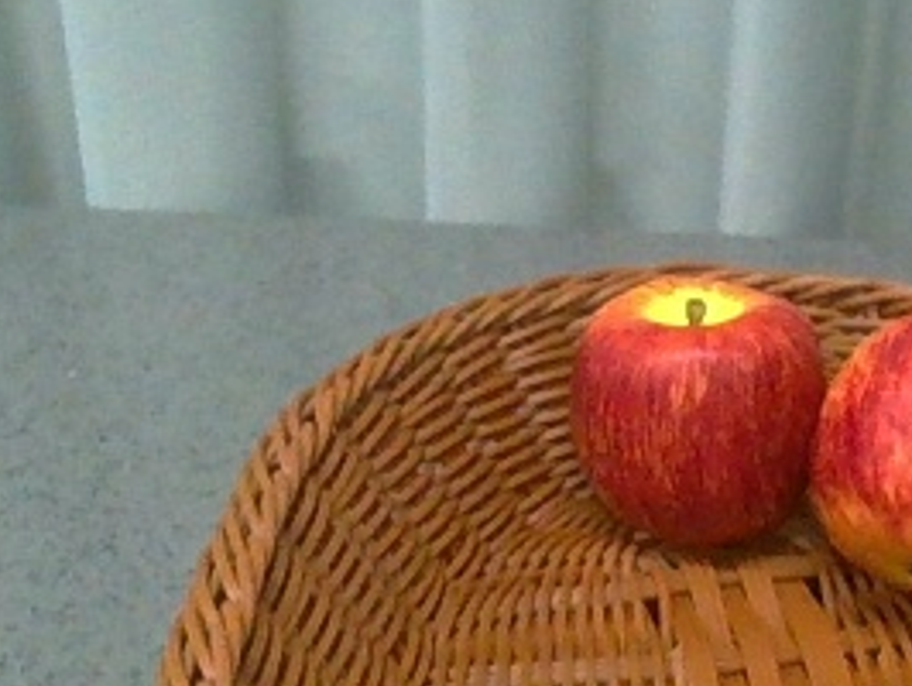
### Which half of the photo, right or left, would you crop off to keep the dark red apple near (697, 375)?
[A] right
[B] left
[B]

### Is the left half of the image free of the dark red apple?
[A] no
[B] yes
[B]

